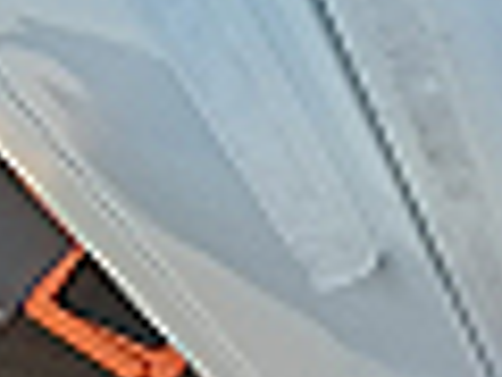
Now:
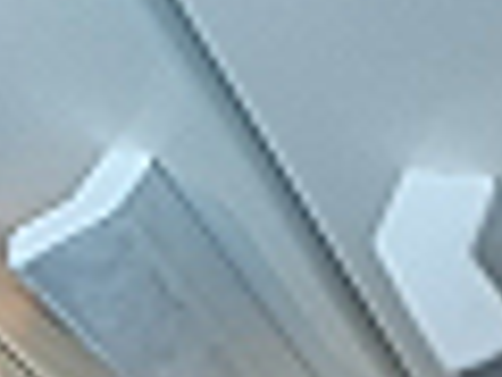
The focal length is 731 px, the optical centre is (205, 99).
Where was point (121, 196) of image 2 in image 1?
out of view
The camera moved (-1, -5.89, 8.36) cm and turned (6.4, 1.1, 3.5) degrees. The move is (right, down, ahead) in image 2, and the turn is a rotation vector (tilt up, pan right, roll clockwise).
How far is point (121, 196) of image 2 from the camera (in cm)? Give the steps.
Same point in image 1: out of view, so can't triangulate
Estimated depth ≈ 14.5 cm
